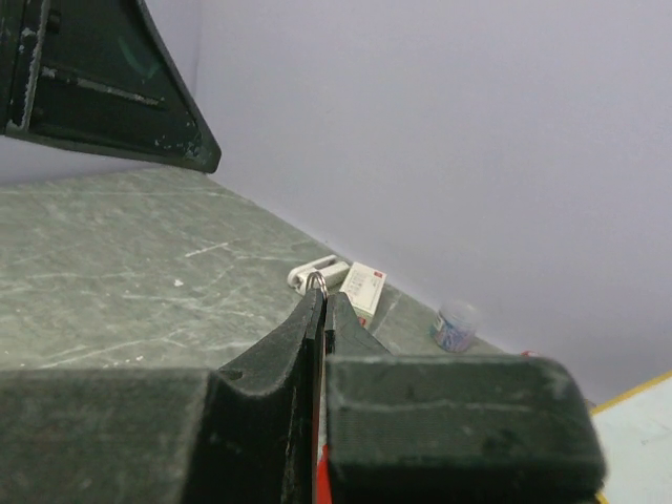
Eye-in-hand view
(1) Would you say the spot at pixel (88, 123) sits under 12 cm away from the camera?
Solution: no
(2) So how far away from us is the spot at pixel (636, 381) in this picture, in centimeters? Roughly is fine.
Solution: 56 cm.
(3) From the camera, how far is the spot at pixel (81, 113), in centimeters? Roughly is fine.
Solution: Its depth is about 15 cm.
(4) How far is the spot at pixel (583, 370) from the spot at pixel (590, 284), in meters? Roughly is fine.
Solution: Around 0.13 m, point to point.
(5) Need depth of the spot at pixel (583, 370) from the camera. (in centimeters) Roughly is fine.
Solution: I'd say 60 cm.
